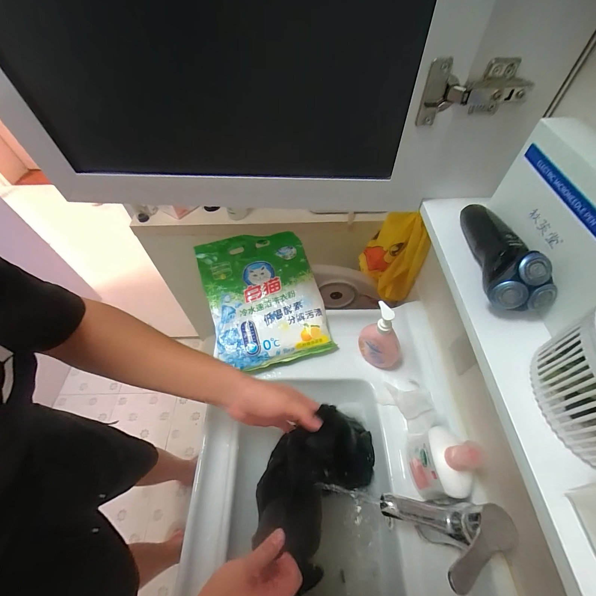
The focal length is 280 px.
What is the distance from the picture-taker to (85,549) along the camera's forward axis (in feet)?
1.687

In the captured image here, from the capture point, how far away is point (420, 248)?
25.39 inches

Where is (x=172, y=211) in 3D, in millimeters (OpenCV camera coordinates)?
(-370, -256, 841)

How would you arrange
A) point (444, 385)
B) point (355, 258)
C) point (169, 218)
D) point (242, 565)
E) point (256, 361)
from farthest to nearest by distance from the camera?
1. point (355, 258)
2. point (169, 218)
3. point (256, 361)
4. point (444, 385)
5. point (242, 565)

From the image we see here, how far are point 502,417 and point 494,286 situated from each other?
0.183 m

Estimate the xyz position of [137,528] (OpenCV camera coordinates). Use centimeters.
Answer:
(-61.1, 87.7, 107.9)

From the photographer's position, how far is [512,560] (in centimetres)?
39.2

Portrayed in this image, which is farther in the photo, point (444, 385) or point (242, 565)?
point (444, 385)

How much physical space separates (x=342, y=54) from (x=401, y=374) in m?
0.592

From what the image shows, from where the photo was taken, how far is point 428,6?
24.2 centimetres

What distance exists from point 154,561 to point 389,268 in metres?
1.115

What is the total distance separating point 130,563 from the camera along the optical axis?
2.099ft

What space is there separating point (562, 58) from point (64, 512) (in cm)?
91.0

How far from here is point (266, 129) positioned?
22.7 cm

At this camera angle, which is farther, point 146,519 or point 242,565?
point 146,519

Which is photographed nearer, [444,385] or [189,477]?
[444,385]

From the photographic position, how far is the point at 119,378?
379 millimetres

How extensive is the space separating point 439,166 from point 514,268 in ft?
0.584

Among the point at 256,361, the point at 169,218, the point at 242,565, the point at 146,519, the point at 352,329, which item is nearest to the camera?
the point at 242,565

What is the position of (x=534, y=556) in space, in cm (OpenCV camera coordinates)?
(31.2, 34.1, 37.5)

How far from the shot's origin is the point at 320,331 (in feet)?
2.108

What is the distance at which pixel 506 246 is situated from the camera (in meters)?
0.290

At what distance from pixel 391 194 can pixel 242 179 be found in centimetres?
21.0
